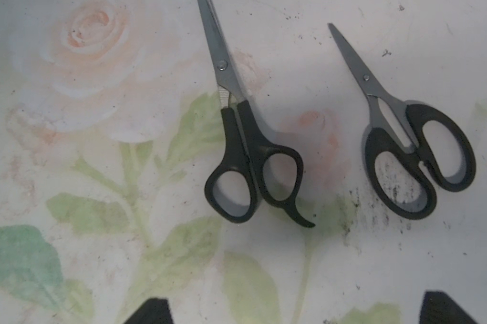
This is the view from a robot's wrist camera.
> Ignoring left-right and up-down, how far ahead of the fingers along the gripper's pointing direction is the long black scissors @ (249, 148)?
It's 93 millimeters.
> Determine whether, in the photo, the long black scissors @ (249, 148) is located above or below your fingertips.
In the photo, the long black scissors @ (249, 148) is above the fingertips.
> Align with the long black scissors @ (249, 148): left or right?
I'm going with left.
